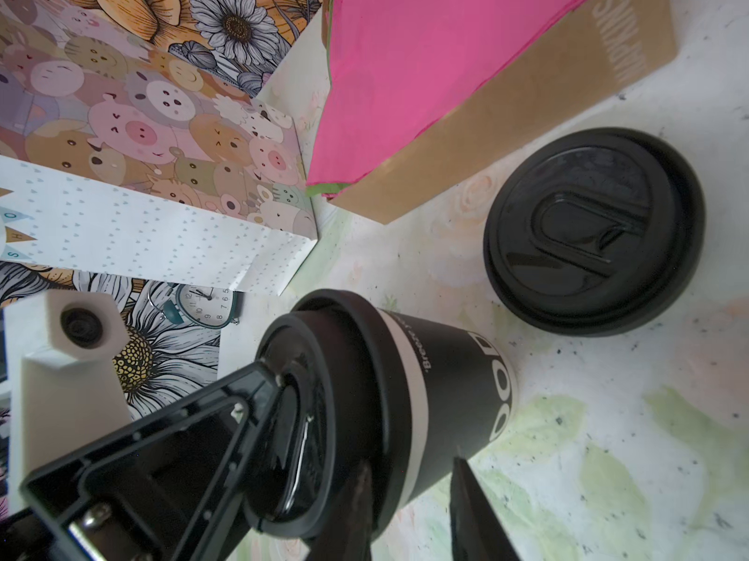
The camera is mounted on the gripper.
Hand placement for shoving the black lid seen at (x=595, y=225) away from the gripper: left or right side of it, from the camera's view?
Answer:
left
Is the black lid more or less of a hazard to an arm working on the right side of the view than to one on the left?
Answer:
more
